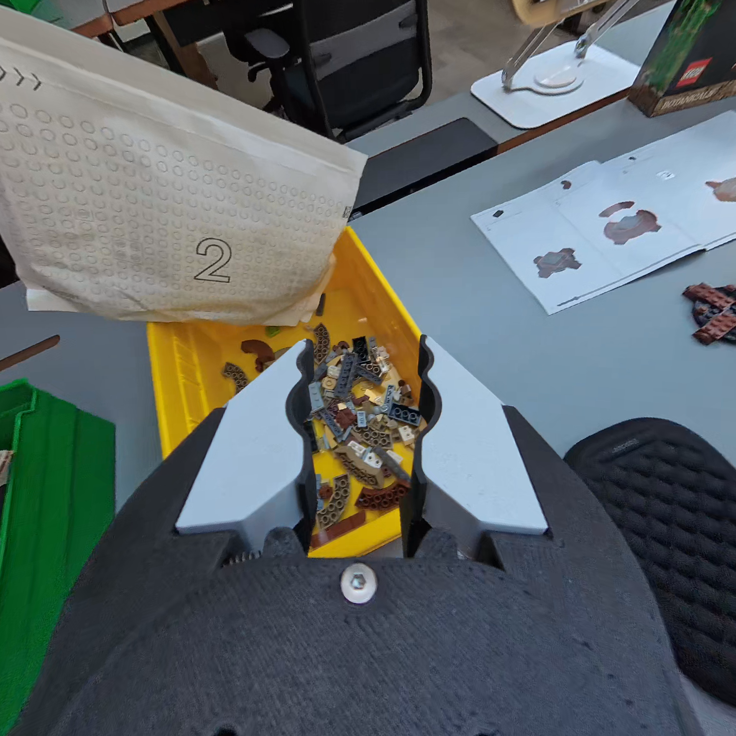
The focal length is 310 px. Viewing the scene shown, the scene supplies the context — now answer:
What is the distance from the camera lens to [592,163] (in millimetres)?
407

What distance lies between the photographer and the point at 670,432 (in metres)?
0.260

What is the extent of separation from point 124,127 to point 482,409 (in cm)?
25.2

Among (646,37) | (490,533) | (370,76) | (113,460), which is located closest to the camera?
(490,533)

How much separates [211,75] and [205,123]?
263.4 centimetres

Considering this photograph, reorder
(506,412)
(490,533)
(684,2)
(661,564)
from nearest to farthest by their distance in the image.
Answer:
(490,533)
(506,412)
(661,564)
(684,2)

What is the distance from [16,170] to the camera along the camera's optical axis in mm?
175

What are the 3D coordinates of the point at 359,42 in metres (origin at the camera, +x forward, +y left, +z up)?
(1.003, 0.028, 1.056)

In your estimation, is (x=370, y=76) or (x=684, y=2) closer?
(x=684, y=2)

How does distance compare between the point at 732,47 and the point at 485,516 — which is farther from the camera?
the point at 732,47

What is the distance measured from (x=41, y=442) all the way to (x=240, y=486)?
0.318 metres

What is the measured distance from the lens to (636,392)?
294 millimetres

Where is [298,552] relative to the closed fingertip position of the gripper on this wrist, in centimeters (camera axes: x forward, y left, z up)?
(-9.5, 1.2, -4.9)

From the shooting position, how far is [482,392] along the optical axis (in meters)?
0.098

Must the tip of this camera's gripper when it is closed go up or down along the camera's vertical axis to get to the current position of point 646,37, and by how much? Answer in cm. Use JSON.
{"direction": "up", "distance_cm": 54.5}

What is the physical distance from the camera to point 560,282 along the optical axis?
1.166ft

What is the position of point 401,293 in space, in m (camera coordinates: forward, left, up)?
(0.383, -0.042, 0.092)

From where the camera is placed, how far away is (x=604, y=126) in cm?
44.9

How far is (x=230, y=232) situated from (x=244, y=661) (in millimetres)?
270

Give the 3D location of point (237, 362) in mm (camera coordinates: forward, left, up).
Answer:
(371, 156, 6)

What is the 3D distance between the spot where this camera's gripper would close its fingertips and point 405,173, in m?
0.432

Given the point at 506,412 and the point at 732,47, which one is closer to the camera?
the point at 506,412

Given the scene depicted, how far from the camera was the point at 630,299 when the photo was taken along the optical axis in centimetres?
33.4

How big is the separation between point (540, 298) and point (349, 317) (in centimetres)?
22.0

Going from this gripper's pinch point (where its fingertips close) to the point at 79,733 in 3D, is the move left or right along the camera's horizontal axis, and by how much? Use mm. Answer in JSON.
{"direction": "left", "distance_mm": 34}

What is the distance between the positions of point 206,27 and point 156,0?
16.7 centimetres

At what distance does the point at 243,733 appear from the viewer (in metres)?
0.037
